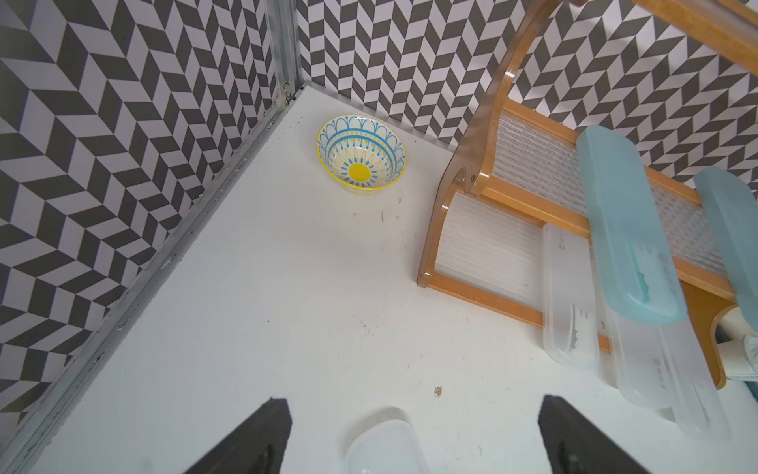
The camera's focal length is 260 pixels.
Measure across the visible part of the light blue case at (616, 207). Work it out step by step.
Actual size ≈ 21.3 cm
Edges: (592, 125), (651, 324)
Size in the image = sqrt((651 - 592)^2 + (324 - 125)^2) = 208 px
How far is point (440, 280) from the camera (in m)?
0.354
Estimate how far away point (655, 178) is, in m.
0.335
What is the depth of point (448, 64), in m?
0.414
